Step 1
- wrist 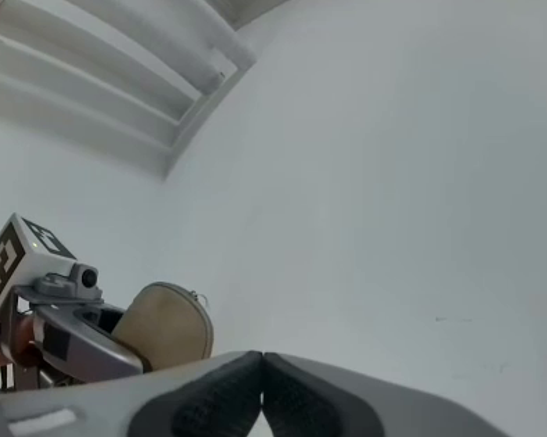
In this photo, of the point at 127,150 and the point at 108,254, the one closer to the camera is the point at 108,254.
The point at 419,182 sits 39.5 centimeters from the camera.
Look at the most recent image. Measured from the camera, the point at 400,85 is 46.8 centimeters away.
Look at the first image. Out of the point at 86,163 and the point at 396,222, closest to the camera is the point at 396,222.
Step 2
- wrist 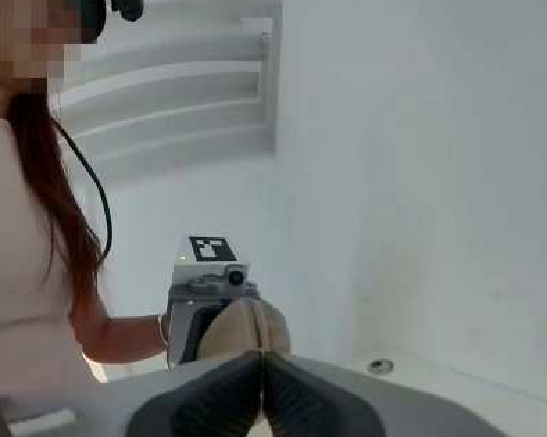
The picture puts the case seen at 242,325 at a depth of 13.0 centimeters.
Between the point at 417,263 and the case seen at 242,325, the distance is 44.9 centimeters.
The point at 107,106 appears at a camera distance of 90.3 centimeters.
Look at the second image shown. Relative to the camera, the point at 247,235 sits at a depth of 101.8 centimeters.
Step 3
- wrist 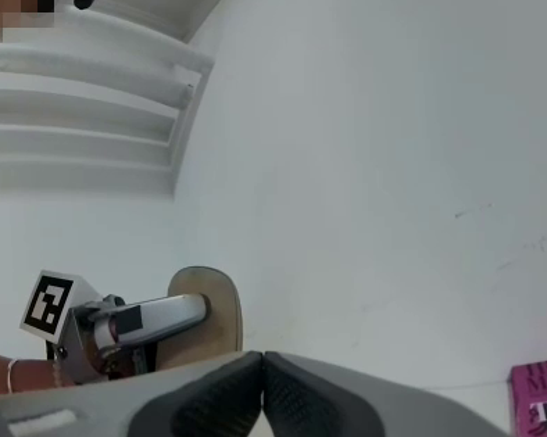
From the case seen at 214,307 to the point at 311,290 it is 35.0 centimeters.
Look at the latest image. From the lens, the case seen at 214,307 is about 18.4 centimeters away.
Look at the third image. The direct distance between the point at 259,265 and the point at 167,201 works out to 73.1 centimeters.
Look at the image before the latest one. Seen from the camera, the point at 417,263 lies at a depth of 41.7 centimeters.
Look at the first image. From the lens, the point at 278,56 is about 78.3 centimeters away.
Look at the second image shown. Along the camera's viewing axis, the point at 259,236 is 102.6 centimeters out.
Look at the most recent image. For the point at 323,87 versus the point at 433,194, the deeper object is the point at 323,87.
